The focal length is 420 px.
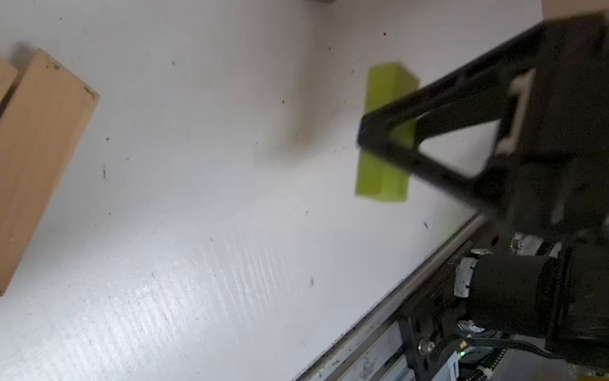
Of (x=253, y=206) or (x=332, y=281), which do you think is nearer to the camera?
(x=253, y=206)

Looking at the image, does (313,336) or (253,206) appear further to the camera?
(313,336)

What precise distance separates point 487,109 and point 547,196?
0.065 meters

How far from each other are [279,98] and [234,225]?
7.7 cm

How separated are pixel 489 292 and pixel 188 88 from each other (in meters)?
0.292

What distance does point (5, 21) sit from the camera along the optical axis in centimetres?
15.4

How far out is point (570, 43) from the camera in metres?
0.188

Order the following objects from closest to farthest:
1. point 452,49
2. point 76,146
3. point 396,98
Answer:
point 76,146, point 396,98, point 452,49

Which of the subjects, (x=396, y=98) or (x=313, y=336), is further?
(x=313, y=336)

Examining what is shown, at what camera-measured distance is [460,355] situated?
0.425 m

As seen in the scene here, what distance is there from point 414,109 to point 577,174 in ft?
0.241

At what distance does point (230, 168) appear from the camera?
0.775ft

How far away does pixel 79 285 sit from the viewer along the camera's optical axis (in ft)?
0.551

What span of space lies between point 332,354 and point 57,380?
0.189 meters

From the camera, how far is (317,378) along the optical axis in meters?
0.281

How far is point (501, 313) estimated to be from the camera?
37.8 cm

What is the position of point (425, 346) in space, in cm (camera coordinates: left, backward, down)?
(-9.1, -35.8, 11.7)

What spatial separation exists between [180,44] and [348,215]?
15.7 cm

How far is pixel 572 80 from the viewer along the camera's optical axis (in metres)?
0.183

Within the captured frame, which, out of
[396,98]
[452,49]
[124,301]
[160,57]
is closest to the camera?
[124,301]

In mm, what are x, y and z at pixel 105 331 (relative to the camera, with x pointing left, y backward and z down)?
(91, -175, 61)

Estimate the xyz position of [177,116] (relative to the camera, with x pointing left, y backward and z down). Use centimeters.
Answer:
(6.5, -21.2, -3.5)

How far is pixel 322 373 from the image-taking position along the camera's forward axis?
285mm
